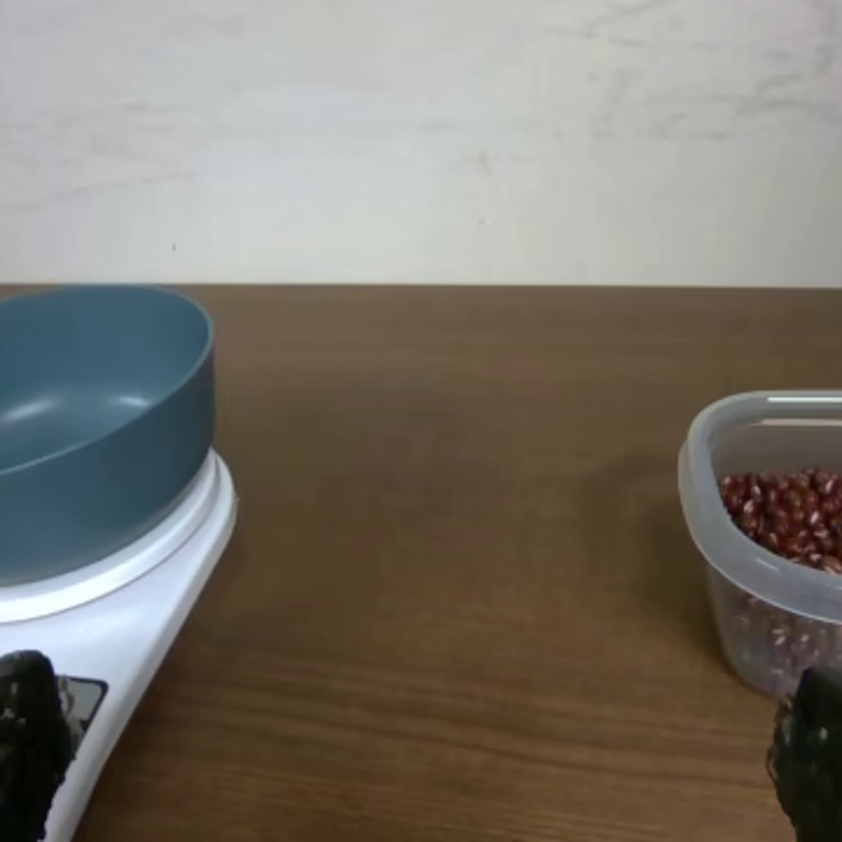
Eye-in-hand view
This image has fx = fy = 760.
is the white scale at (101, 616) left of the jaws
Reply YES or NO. YES.
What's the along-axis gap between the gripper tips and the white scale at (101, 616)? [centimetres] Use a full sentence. Along where the gripper points, the separation between its tips and the white scale at (101, 616) is 16.6 cm.
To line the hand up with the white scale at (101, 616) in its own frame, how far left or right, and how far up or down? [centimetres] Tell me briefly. You'd move 13.1 cm to the left and 12.3 cm down.
